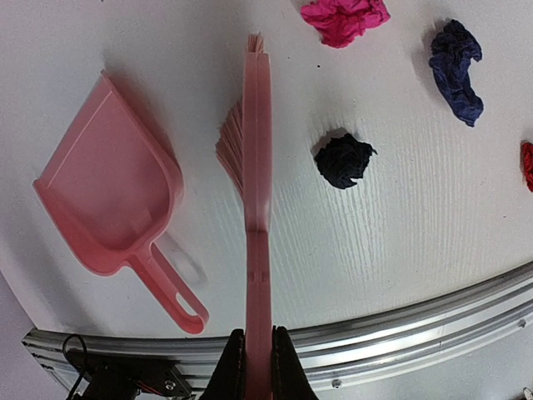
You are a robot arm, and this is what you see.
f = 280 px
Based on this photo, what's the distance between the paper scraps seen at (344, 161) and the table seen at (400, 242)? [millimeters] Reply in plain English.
distance from the paper scraps seen at (344, 161) to the table seen at (400, 242) is roughly 93 mm
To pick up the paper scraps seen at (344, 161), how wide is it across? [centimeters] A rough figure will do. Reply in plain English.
Width-wise, the paper scraps seen at (344, 161) comes in at 3 cm.
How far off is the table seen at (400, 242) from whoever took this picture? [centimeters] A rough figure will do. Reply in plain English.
The z-distance from the camera to the table seen at (400, 242) is 21 cm.
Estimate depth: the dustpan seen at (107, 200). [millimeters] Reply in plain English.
Relative to the camera, the dustpan seen at (107, 200) sits at a depth of 224 mm.
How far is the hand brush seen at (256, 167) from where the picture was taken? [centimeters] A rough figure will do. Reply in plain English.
The depth of the hand brush seen at (256, 167) is 11 cm.
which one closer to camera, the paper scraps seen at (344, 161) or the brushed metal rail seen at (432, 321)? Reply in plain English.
Of the paper scraps seen at (344, 161) and the brushed metal rail seen at (432, 321), nearest the camera position is the paper scraps.
